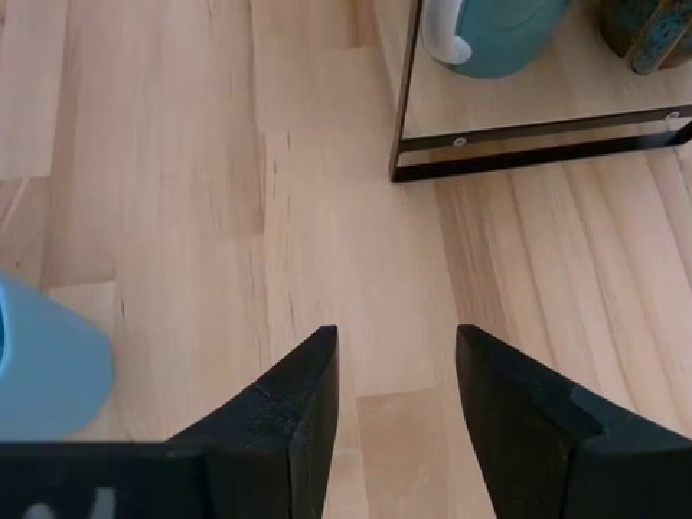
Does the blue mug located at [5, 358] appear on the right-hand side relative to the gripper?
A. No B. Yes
A.
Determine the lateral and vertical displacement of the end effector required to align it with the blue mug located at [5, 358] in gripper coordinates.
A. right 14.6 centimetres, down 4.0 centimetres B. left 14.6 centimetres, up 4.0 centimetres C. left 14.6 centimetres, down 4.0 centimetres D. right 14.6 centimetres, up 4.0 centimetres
C.
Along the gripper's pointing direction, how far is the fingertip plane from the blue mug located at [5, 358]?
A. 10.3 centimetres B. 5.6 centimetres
B.
